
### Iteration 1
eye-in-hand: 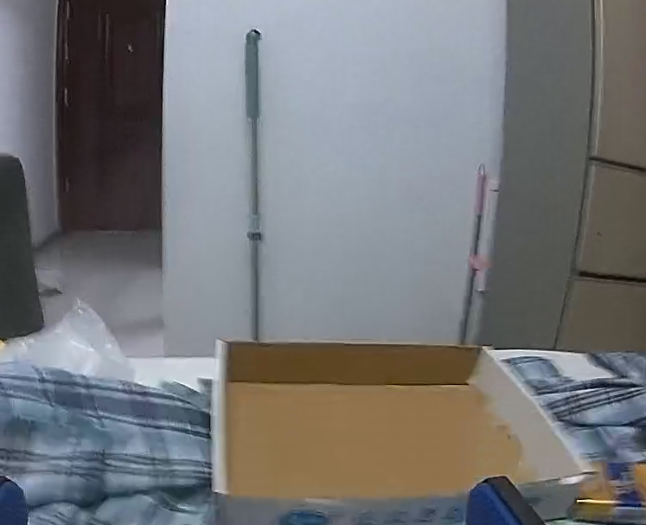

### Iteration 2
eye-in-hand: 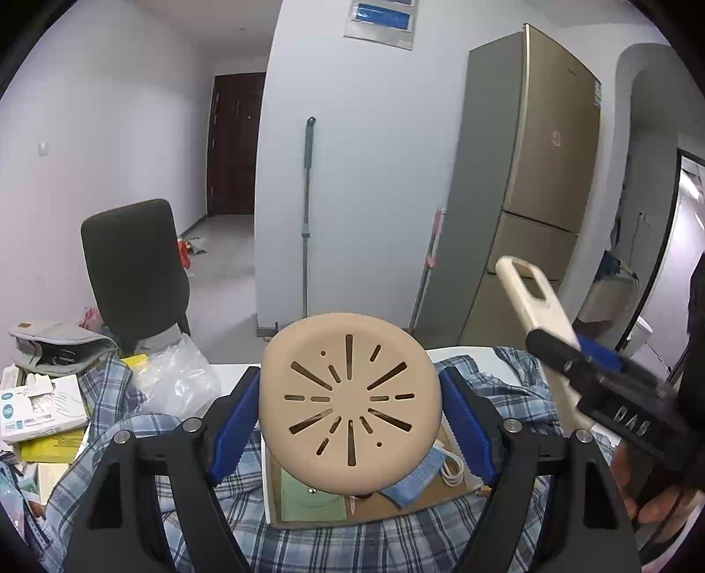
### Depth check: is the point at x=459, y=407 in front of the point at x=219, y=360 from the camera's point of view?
Yes.

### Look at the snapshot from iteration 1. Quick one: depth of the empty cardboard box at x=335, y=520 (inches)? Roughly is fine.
11 in.

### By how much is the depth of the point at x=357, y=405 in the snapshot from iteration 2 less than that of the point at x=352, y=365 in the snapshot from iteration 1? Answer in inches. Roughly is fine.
14 in.

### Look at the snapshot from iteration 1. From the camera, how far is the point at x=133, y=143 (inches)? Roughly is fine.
150 in.

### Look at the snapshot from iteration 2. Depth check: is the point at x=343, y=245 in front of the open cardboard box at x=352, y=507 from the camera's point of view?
No.

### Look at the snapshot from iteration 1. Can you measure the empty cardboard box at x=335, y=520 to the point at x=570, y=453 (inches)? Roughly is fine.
7 in.

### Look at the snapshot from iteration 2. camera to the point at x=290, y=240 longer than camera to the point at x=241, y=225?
No.

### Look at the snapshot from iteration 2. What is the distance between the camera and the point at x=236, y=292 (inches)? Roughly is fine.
77 in.

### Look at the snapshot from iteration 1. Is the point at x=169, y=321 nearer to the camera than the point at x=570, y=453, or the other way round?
The point at x=570, y=453.

